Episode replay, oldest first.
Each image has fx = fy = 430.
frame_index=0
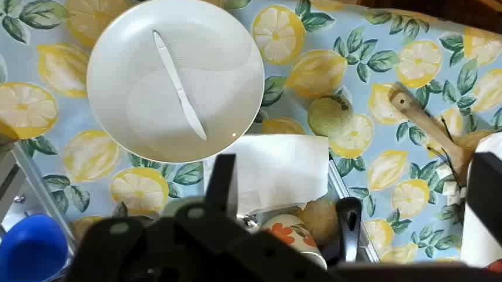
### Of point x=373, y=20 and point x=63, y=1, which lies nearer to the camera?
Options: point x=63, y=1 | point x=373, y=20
point x=63, y=1

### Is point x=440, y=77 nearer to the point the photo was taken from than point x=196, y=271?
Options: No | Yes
No

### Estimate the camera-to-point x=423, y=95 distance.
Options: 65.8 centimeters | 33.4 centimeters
65.8 centimeters

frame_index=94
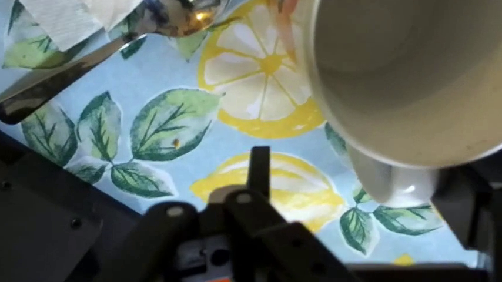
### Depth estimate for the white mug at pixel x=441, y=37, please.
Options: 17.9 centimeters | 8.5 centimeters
17.9 centimeters

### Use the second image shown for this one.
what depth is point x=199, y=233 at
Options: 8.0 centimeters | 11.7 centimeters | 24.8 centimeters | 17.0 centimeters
11.7 centimeters

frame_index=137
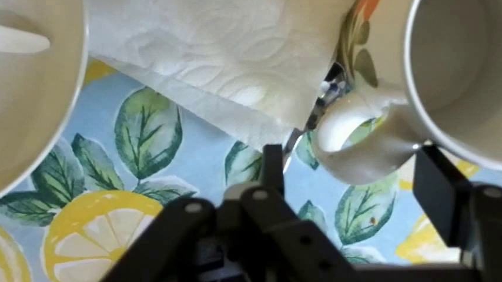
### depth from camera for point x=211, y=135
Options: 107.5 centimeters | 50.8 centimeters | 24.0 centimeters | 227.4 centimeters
24.0 centimeters

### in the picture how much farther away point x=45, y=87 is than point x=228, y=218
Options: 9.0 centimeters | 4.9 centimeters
9.0 centimeters

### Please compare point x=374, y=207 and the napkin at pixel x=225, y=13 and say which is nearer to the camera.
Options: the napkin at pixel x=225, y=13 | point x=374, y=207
the napkin at pixel x=225, y=13

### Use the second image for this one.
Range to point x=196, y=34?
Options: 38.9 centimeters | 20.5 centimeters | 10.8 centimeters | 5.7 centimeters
20.5 centimeters

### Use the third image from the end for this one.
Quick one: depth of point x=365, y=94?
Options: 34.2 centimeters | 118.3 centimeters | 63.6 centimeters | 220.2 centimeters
63.6 centimeters

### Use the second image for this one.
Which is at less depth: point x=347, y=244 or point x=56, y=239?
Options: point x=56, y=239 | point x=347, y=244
point x=56, y=239

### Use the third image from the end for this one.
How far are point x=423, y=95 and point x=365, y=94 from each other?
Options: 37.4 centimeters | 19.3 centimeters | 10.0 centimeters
10.0 centimeters

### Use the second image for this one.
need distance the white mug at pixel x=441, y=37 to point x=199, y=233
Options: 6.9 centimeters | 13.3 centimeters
13.3 centimeters

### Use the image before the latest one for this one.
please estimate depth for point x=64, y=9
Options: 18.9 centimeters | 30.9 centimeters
18.9 centimeters

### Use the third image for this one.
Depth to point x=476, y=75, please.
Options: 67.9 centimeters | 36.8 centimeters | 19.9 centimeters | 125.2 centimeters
19.9 centimeters

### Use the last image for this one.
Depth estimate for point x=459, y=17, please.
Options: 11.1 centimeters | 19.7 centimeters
19.7 centimeters

